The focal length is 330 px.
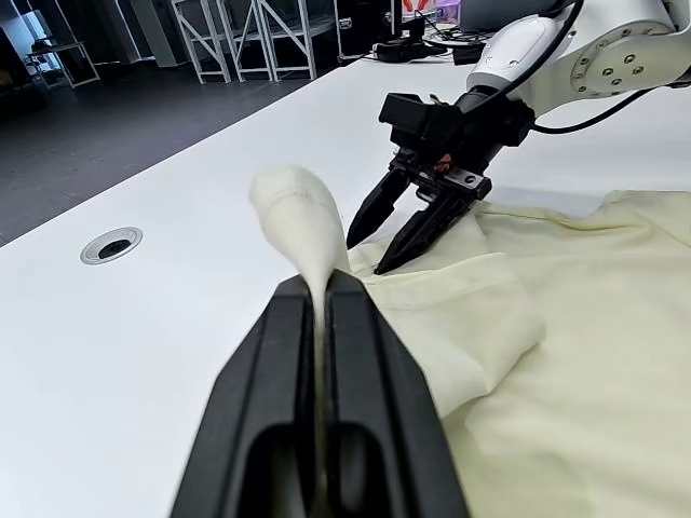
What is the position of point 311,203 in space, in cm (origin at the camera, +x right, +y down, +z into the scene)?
(-1.1, -2.3, 10.8)

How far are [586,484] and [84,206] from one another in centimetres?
56.7

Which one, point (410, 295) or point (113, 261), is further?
point (113, 261)

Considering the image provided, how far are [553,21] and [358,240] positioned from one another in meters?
0.216

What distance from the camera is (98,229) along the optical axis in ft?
1.274

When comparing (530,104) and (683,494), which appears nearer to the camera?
(683,494)

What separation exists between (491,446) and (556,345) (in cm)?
7.6

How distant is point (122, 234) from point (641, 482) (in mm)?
464

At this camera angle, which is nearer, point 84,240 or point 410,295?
point 410,295

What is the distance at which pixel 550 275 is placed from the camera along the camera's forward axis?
0.232 meters

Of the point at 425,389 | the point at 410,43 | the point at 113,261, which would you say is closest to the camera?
the point at 425,389

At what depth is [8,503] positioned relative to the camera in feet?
0.537

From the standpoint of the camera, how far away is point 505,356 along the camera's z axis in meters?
0.182

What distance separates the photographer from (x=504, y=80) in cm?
24.2

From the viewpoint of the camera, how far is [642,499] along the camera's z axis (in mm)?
128

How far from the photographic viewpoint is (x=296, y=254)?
0.096 metres

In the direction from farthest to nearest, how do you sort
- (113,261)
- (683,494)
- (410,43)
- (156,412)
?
(410,43)
(113,261)
(156,412)
(683,494)

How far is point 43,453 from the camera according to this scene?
0.183 meters

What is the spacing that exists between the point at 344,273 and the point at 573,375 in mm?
159

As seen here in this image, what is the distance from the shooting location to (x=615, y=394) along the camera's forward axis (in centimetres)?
16.2

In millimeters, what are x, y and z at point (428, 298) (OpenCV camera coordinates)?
(54, 16, 209)

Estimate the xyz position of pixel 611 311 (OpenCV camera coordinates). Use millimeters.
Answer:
(167, 24, 203)

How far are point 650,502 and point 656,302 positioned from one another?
13.0 cm
